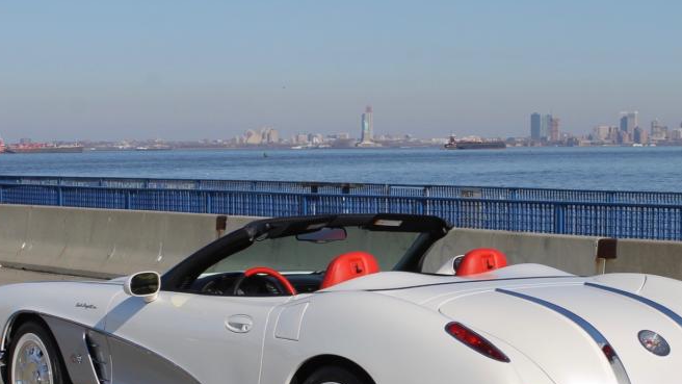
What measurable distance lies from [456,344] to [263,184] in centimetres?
2253

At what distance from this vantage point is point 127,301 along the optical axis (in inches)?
280

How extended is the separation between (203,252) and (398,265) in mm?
1018

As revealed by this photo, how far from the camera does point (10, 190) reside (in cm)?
2791

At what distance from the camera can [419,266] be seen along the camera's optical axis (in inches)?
285

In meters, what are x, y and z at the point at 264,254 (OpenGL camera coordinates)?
(-0.37, -0.30, -6.81)

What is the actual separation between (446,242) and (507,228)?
2.37m

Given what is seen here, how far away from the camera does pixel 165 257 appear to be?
709 inches

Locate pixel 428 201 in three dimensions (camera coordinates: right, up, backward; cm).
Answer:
(108, -11, -1724)

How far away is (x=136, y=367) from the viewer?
695cm

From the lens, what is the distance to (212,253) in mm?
6891

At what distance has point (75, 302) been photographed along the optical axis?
24.4 feet

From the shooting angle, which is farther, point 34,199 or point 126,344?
point 34,199

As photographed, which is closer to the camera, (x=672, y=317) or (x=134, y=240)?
(x=672, y=317)

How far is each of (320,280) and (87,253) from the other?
1265 cm

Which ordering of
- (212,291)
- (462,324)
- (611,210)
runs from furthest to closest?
(611,210) > (212,291) > (462,324)

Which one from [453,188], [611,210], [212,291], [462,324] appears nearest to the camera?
[462,324]

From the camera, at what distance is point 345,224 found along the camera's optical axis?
699 centimetres

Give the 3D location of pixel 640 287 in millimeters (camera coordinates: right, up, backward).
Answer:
(1361, -434, -6297)

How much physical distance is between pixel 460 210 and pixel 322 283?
435 inches

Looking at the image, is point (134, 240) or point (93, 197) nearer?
point (134, 240)

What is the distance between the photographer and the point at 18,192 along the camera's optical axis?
27979 mm

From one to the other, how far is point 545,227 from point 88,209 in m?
6.59
